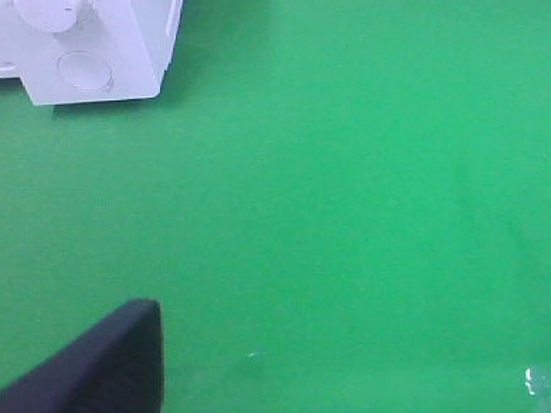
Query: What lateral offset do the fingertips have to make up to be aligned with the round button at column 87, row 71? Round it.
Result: 0.19 metres left
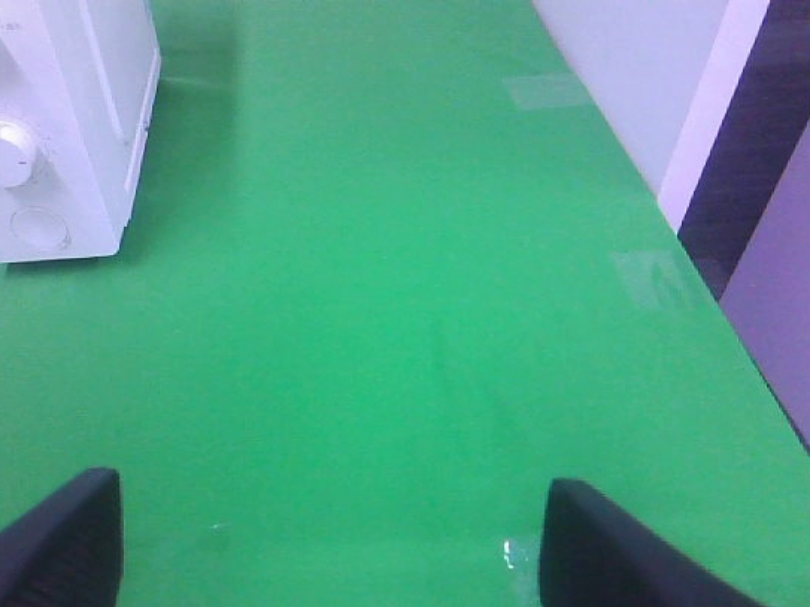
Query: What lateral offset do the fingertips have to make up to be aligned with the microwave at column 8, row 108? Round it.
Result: 0.18 metres left
